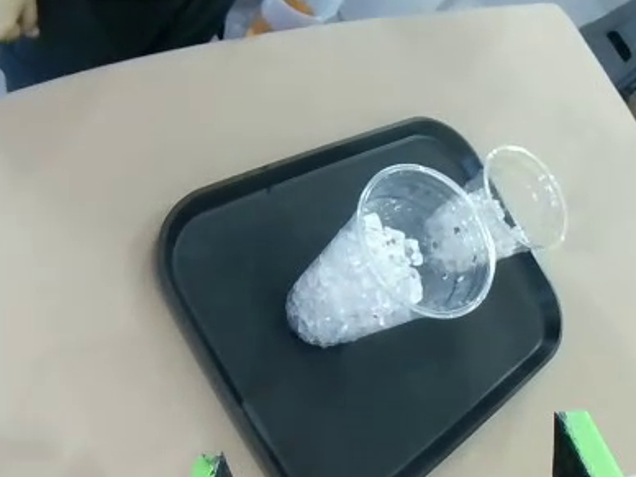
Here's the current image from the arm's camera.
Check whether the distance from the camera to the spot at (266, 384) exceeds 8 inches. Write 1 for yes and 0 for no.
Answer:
1
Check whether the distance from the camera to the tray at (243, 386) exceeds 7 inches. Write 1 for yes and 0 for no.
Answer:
1
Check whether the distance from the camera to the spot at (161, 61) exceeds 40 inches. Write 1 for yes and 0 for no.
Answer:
0
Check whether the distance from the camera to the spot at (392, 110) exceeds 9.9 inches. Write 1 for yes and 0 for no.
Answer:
1
